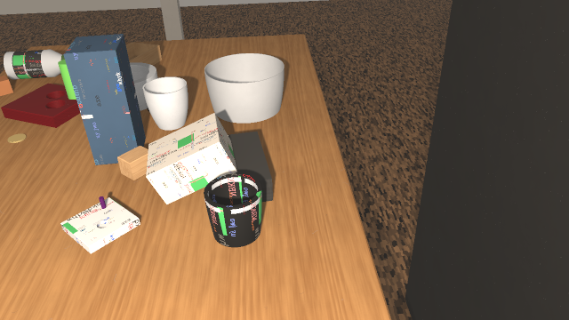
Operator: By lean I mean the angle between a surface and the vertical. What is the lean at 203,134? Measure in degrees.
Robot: 69 deg.
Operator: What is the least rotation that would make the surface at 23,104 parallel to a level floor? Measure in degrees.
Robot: 0 deg.
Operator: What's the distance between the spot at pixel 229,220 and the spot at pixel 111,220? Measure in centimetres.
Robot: 14.5 centimetres.
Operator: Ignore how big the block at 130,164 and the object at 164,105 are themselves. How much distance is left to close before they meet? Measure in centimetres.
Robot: 7.9 centimetres.
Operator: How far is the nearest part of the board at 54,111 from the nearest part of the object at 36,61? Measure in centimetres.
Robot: 5.7 centimetres.
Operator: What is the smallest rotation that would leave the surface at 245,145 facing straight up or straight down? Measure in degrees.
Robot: 0 deg.
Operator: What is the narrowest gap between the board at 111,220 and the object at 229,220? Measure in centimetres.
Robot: 8.4 centimetres.
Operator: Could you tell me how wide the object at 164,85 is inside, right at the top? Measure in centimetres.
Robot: 5.9 centimetres.
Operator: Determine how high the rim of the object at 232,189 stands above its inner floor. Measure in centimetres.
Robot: 5.1 centimetres.
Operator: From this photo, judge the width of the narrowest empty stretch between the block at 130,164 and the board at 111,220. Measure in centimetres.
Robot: 4.8 centimetres.
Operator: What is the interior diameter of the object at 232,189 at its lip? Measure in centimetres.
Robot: 5.2 centimetres.
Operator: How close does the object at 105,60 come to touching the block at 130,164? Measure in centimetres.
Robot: 0.5 centimetres.
